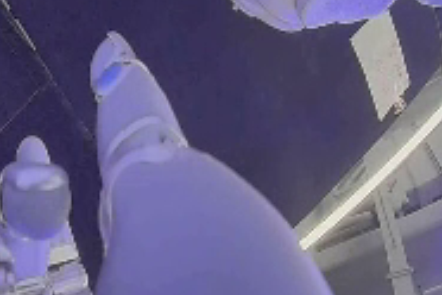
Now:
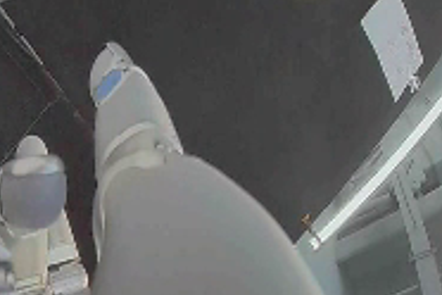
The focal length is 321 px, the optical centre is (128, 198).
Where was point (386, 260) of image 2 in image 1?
[362, 276]
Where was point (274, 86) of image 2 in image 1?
[261, 93]
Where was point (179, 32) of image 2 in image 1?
[172, 30]
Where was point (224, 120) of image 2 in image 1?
[210, 121]
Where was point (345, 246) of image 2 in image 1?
[325, 258]
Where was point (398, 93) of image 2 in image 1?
[383, 112]
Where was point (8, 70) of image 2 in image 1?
[1, 51]
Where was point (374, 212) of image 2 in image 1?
[354, 228]
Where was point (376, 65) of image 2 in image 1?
[363, 83]
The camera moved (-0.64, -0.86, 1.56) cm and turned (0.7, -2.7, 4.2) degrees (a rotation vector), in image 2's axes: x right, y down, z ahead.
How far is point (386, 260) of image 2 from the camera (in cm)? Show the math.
Same point in image 1: (362, 276)
Lens distortion: too large to triangulate
Estimated depth ≈ 248.3 cm
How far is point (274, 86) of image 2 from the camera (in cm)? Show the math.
Same point in image 1: (261, 93)
Lens distortion: too large to triangulate
Estimated depth ≈ 97.9 cm
